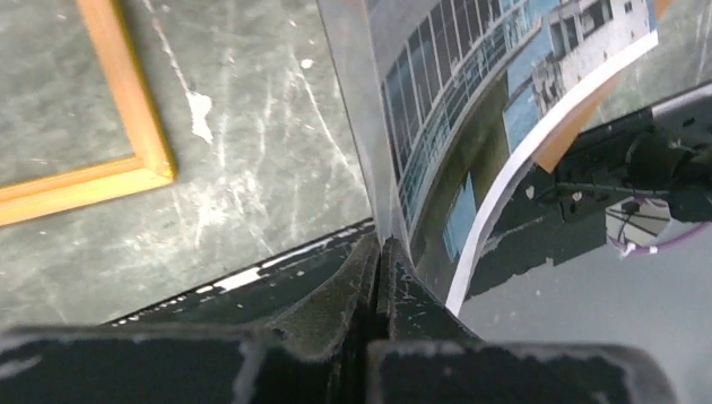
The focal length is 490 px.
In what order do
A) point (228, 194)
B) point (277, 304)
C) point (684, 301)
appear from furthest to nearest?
point (684, 301) > point (277, 304) > point (228, 194)

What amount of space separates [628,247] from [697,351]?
0.23m

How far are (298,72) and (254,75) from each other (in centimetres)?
3.1

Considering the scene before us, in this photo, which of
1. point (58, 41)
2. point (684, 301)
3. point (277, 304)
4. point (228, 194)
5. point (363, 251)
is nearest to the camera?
point (363, 251)

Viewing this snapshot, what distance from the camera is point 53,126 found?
0.33m

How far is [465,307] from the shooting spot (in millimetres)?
465

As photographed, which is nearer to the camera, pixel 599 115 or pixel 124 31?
pixel 124 31

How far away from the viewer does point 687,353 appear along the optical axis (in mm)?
589

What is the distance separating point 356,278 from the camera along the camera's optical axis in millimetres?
106

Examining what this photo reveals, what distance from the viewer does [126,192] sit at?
1.132ft

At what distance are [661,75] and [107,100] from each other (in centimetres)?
47.0

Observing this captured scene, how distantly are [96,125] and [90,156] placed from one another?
0.073ft

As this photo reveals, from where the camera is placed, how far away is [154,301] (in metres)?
0.39

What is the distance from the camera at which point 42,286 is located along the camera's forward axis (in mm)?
366

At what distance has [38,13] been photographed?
0.31 m

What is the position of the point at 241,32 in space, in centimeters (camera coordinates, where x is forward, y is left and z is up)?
(33.9, 7.8, 11.6)

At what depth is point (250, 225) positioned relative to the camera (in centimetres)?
38.8

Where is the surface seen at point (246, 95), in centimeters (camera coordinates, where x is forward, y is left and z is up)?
(35.4, 7.6, 7.6)

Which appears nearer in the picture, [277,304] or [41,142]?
[41,142]

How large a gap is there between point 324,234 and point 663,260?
391 mm

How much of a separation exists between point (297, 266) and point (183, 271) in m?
0.09

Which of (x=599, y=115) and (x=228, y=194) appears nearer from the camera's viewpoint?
(x=228, y=194)

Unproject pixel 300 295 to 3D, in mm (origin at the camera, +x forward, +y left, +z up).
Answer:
(418, 45, -78)
